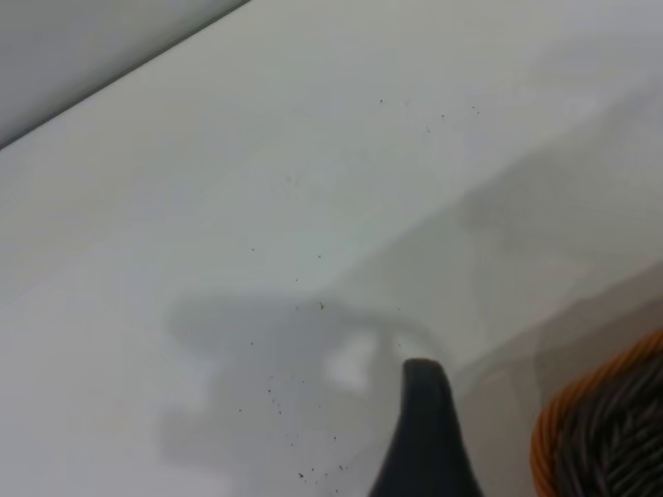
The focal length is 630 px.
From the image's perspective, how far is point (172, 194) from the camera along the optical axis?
371mm

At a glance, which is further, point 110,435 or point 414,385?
point 110,435

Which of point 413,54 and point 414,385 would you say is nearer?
point 414,385

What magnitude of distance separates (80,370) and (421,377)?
0.939 feet

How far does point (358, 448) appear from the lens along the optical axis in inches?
14.07

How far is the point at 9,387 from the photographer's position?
1.140 feet

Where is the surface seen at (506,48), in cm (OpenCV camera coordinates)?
(10.6, -13.1, 40.3)

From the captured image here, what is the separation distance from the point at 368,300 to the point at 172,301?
0.11m

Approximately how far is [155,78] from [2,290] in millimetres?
149

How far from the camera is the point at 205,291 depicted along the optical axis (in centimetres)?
36.4

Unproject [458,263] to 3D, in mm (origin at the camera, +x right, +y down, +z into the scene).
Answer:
(71, 4, 378)

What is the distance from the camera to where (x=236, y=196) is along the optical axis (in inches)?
14.73

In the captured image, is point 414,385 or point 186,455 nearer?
point 414,385

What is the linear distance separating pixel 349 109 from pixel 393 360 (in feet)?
0.51

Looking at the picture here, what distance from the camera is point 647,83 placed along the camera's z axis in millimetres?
406

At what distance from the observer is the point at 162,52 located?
0.39 metres

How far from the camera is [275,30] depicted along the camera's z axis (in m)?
0.39

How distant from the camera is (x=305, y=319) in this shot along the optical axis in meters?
0.37

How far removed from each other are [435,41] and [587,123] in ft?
0.35

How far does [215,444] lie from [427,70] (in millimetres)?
256

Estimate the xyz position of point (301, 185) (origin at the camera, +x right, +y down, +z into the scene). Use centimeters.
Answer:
(-2.2, -4.2, 37.8)
